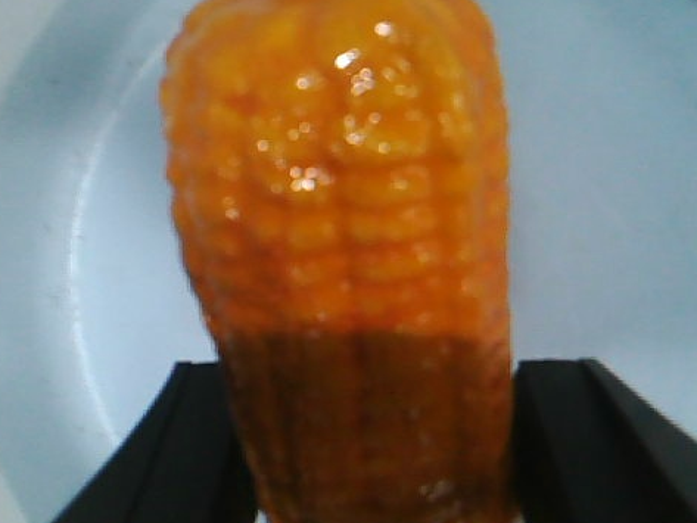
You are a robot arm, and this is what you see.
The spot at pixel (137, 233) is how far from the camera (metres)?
0.154 metres
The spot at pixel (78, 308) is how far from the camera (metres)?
0.160 metres
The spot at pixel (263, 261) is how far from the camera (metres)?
0.081 metres
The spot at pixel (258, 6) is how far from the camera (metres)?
0.079 metres
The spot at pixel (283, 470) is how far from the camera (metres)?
0.093 metres
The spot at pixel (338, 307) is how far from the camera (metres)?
0.082 metres
